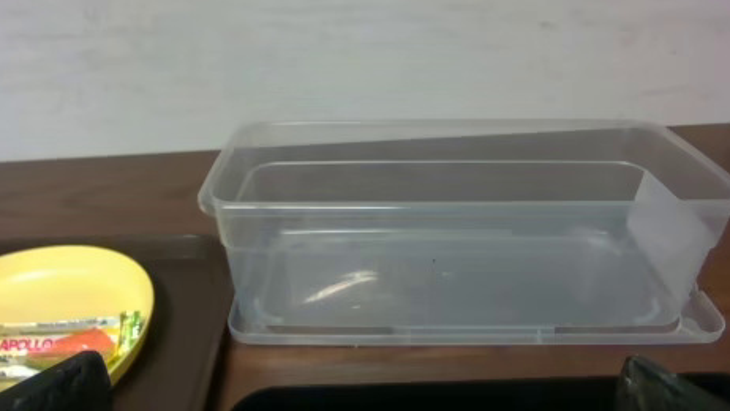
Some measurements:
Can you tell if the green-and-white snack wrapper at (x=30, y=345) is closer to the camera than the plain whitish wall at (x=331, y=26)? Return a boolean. True
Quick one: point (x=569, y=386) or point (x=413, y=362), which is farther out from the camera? Point (x=413, y=362)
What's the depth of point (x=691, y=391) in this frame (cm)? Roughly 7.8 centimetres
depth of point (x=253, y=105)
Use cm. Roughly 59.0 centimetres
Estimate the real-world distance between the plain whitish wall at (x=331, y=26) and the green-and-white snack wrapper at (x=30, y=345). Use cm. Roughly 40.8 centimetres
